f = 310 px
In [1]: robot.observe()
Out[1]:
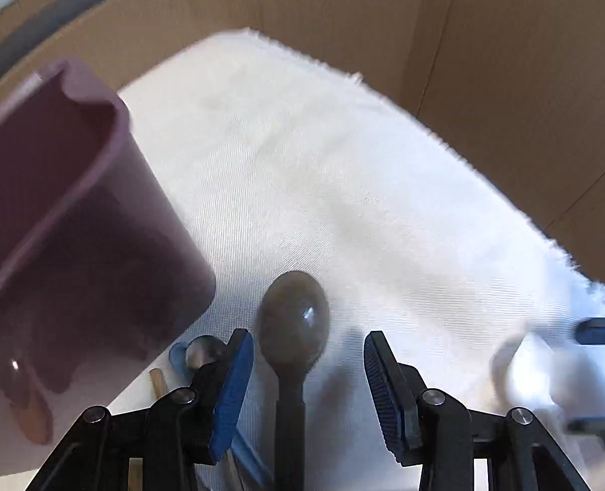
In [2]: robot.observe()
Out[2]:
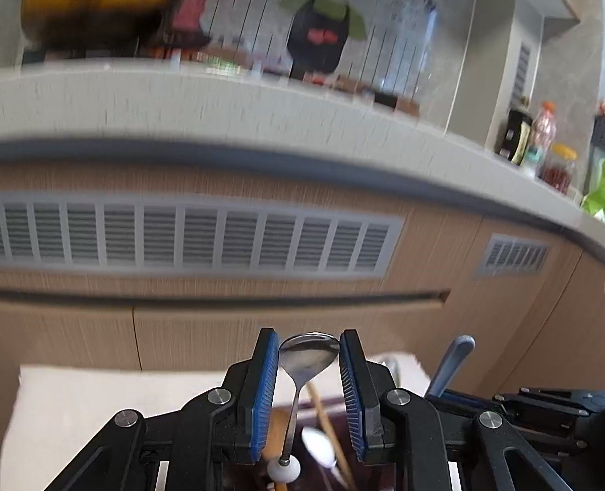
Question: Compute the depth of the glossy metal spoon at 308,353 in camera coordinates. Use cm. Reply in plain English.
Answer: The distance from the camera to the glossy metal spoon at 308,353 is 12.1 centimeters.

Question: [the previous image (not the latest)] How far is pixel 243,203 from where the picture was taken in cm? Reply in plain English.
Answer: The range from the camera to pixel 243,203 is 18.1 centimeters.

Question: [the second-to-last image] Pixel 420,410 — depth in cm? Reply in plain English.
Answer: Along the camera's viewing axis, pixel 420,410 is 7.1 centimeters out.

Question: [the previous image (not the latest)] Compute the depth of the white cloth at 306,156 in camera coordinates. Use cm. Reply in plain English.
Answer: The image puts the white cloth at 306,156 at a depth of 18.9 centimeters.

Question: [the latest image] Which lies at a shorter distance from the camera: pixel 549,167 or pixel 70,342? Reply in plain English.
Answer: Of pixel 549,167 and pixel 70,342, the camera is closer to pixel 70,342.

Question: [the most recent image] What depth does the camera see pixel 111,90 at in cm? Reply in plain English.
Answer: The distance from the camera to pixel 111,90 is 17.0 centimeters.

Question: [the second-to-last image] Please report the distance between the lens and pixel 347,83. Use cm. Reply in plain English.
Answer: Pixel 347,83 appears at a camera distance of 22.4 centimeters.

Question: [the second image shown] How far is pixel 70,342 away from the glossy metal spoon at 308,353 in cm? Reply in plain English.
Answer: The actual distance between pixel 70,342 and the glossy metal spoon at 308,353 is close to 31.4 centimeters.

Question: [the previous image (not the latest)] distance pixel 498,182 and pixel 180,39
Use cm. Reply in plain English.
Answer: The distance from pixel 498,182 to pixel 180,39 is 73.9 centimeters.

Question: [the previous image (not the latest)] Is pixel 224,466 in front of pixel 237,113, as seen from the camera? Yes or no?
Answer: Yes

